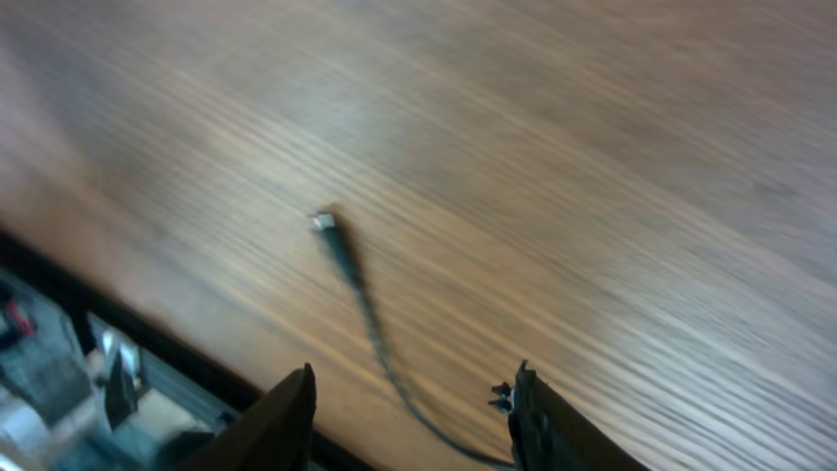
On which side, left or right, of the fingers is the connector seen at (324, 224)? left
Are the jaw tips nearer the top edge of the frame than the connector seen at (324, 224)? no
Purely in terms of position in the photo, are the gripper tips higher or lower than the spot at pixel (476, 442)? higher
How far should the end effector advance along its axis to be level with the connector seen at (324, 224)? around 3.8 in
